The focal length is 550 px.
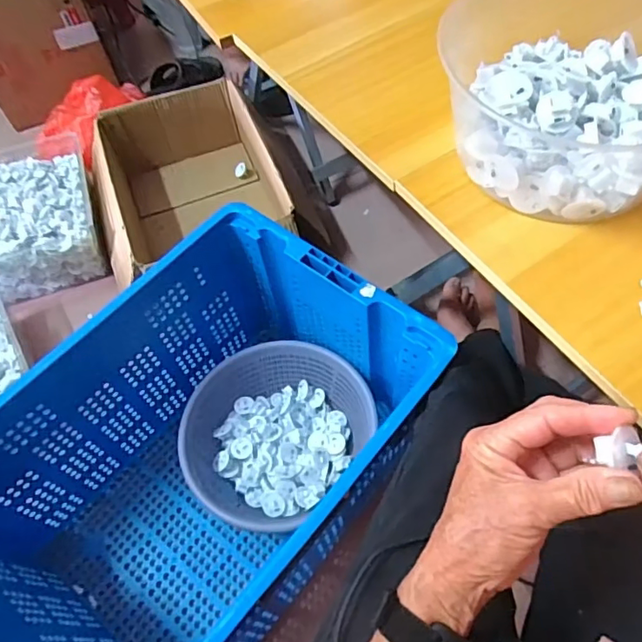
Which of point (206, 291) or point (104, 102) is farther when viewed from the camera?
point (104, 102)

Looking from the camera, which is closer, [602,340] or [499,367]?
[602,340]

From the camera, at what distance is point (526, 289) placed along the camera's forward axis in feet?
1.356

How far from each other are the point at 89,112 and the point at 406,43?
0.932 m

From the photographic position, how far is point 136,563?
2.827 ft

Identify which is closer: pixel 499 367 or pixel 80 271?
pixel 499 367

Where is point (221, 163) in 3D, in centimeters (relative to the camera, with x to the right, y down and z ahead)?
(-22.5, -36.2, 130.0)

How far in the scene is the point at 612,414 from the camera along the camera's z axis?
0.298 metres

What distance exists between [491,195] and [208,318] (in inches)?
21.75

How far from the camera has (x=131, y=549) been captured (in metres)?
0.874

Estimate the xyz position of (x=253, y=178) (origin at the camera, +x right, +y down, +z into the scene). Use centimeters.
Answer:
(-15.3, -32.7, 129.0)

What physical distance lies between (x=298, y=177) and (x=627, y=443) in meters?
1.040

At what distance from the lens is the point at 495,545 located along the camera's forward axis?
294 millimetres

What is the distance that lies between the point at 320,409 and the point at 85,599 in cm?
44.9

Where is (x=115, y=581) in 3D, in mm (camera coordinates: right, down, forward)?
(-311, 396, 847)

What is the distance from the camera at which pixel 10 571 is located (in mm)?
734

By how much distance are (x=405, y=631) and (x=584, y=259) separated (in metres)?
0.299

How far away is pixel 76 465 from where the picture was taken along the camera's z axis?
2.771 ft

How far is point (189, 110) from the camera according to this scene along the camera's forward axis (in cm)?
125.3

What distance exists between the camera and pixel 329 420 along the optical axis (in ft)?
2.991

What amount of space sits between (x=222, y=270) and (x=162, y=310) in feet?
0.396

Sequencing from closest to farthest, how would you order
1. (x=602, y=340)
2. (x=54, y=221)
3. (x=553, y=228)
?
(x=602, y=340), (x=553, y=228), (x=54, y=221)

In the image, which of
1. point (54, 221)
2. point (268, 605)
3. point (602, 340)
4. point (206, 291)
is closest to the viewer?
point (602, 340)
